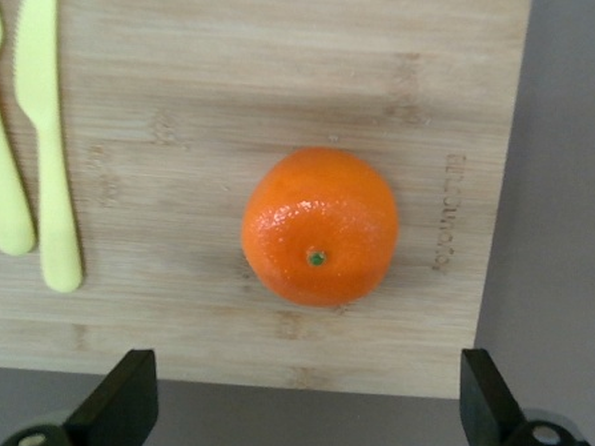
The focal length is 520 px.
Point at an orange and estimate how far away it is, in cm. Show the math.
Position in the image: (318, 233)
Edge pixels: (295, 302), (345, 152)
Apparent size = sqrt((345 - 295)^2 + (302 - 152)^2) = 158 px
True size: about 7.4 cm
Depth = focal length * true size / apparent size = 520 * 7.4 / 158 = 24.4 cm
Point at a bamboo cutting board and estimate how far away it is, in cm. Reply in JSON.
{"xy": [202, 69], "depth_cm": 25.8}
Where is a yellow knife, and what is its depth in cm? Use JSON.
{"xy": [37, 87], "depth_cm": 25.7}
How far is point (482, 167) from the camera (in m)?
0.274
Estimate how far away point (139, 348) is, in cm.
30.5
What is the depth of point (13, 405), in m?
0.327
